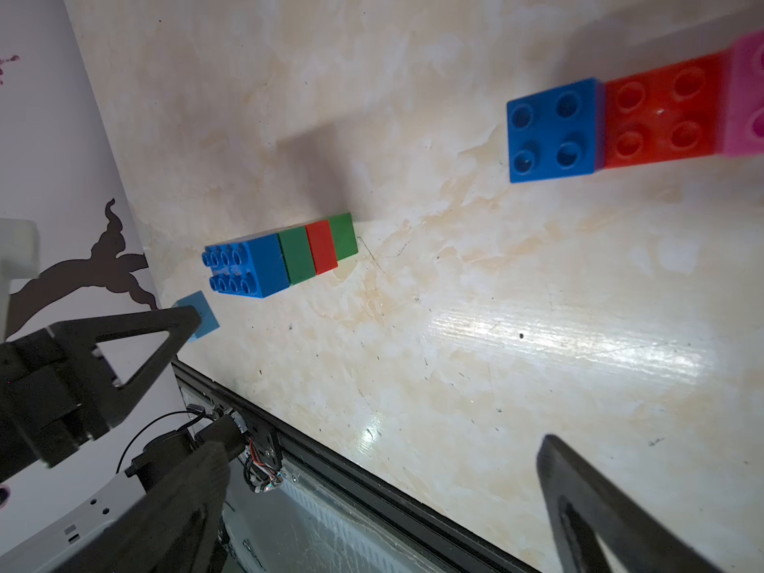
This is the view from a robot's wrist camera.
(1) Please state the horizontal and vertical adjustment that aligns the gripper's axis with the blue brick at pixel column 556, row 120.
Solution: 6.6 centimetres to the right, 8.3 centimetres up
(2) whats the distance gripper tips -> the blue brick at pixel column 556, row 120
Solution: 12.9 centimetres
